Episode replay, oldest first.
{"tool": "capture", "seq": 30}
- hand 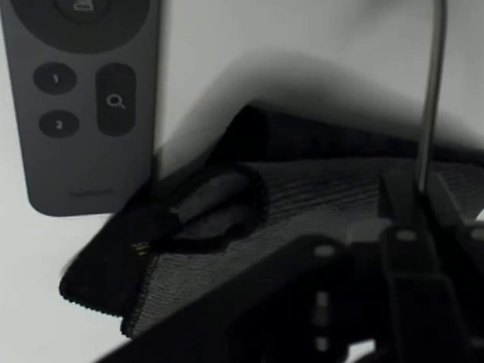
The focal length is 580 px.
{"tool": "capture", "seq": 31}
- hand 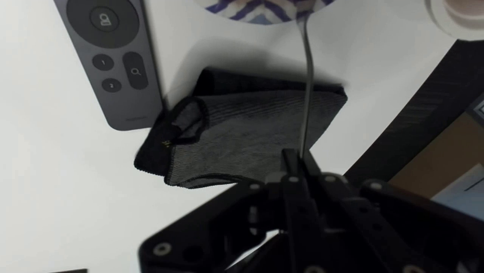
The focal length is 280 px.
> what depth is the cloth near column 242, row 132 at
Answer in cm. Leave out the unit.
27
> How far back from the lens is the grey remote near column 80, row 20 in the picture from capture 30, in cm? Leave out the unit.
18
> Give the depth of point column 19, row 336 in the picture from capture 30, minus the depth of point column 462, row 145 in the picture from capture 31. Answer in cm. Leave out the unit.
-160
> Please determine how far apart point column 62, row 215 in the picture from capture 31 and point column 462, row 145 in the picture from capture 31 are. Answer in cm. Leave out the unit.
234
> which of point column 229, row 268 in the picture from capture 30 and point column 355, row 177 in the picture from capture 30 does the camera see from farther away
point column 229, row 268 in the picture from capture 30
